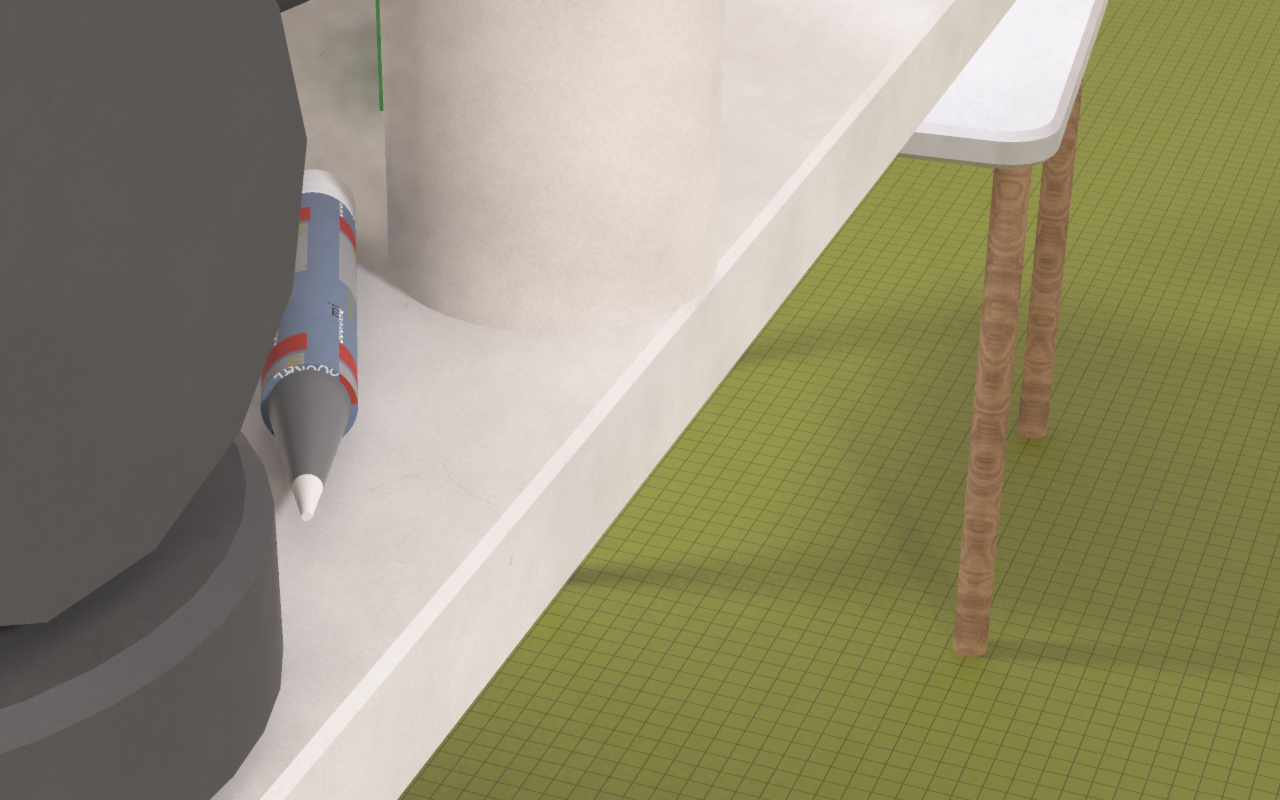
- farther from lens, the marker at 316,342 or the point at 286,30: the point at 286,30
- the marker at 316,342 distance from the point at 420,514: 42 millimetres
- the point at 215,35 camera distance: 347 millimetres
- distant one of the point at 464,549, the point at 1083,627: the point at 1083,627
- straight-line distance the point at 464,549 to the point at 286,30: 264 millimetres
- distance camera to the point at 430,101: 502 millimetres
